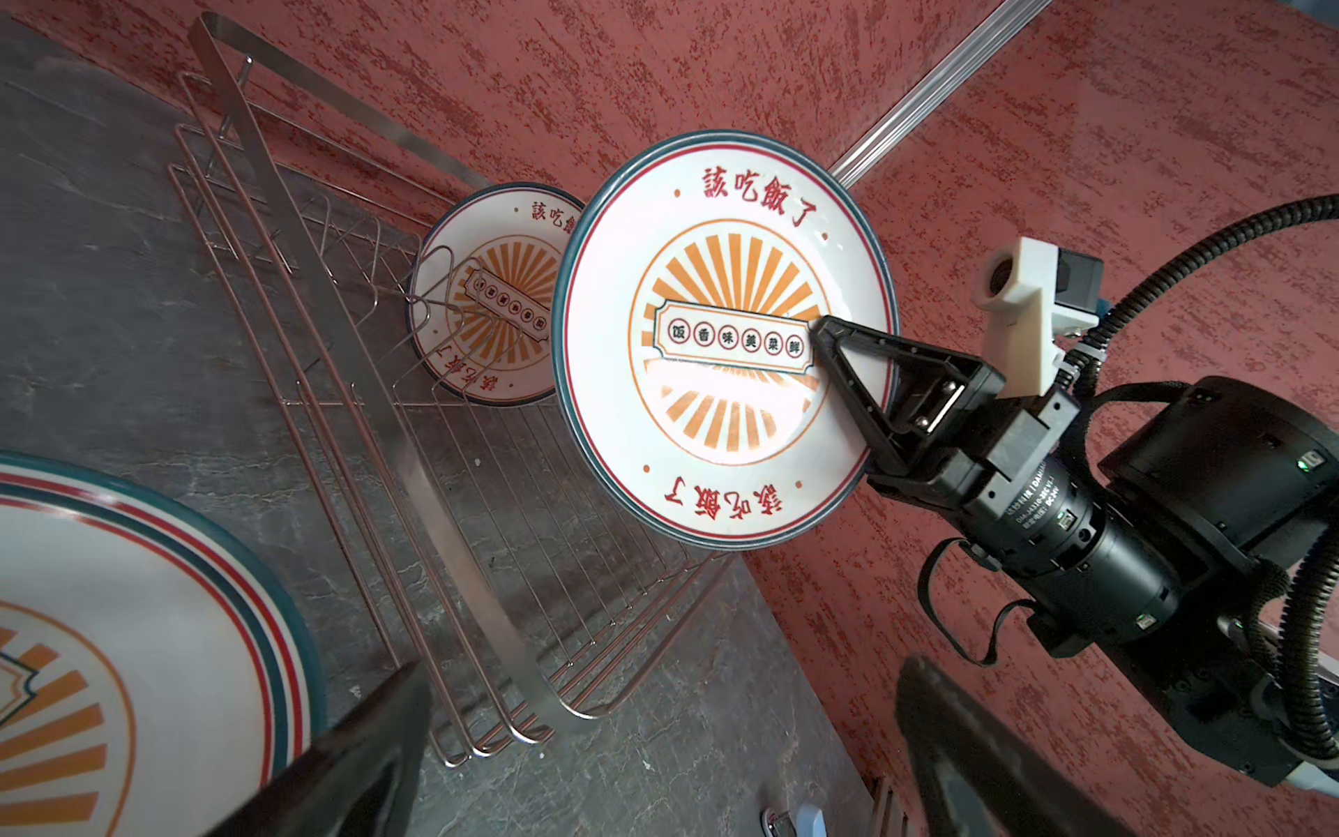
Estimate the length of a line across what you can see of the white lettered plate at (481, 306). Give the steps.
Actual size ≈ 17.4 cm
Opposite edges: (472, 400), (507, 184)
Apparent size = √((507 − 472)² + (400 − 184)²) = 219 px
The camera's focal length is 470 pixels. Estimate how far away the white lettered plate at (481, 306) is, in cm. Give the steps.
Depth = focal length × actual size ÷ apparent size = 470 × 17.4 ÷ 219 = 37.3 cm
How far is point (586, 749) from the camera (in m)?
0.308
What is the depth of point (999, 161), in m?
0.708
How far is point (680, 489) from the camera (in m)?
0.223
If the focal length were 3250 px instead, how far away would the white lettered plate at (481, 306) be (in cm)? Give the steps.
Depth = focal length × actual size ÷ apparent size = 3250 × 17.4 ÷ 219 = 258.2 cm
